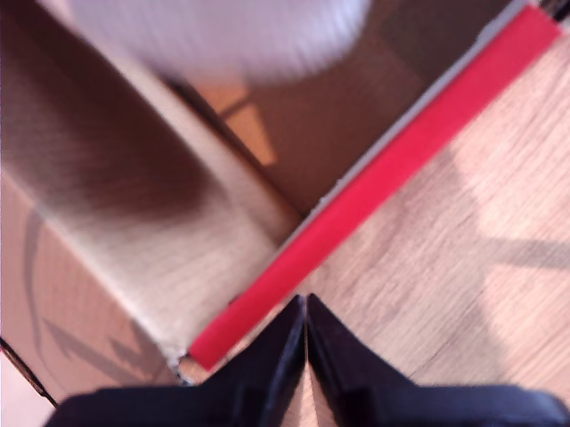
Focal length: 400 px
Q1. Judging from the image, how far is the spot at (334, 412) from the spot at (461, 379) in mm? No need to be exact.
A1. About 121 millimetres.

Q2. Please determine how far apart the spot at (64, 160) and the spot at (516, 202) are. Report lengths in mm. No need to be exact.
A2. About 160 millimetres.

Q3. What depth would a depth sensor at the camera report for the spot at (345, 262) in mm? No need to be exact.
A3. About 188 millimetres.

Q4. Which of these is closer to the viewer: the spot at (474, 231) or the spot at (64, 160)?
A4. The spot at (64, 160).

